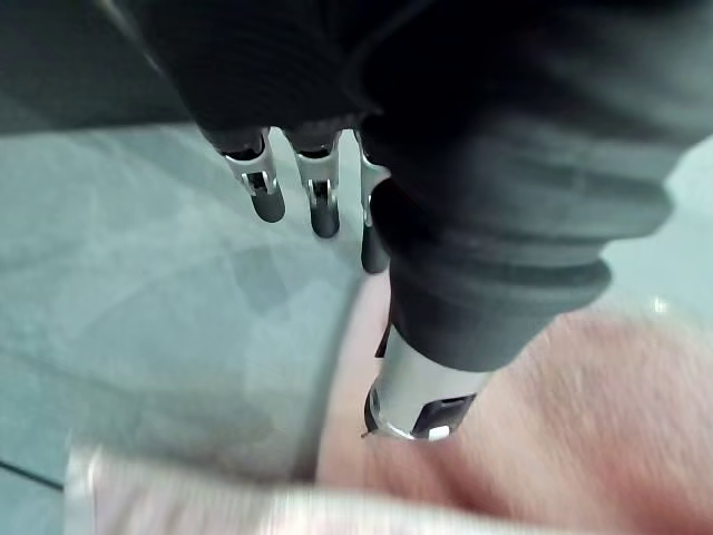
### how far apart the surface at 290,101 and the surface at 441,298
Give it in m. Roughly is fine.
0.05 m.

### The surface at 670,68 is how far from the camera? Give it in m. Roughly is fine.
0.04 m.

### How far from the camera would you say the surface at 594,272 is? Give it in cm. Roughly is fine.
6 cm.

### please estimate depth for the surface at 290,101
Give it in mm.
69 mm.

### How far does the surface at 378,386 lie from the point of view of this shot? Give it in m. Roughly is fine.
0.09 m.

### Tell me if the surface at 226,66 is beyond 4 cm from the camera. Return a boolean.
True

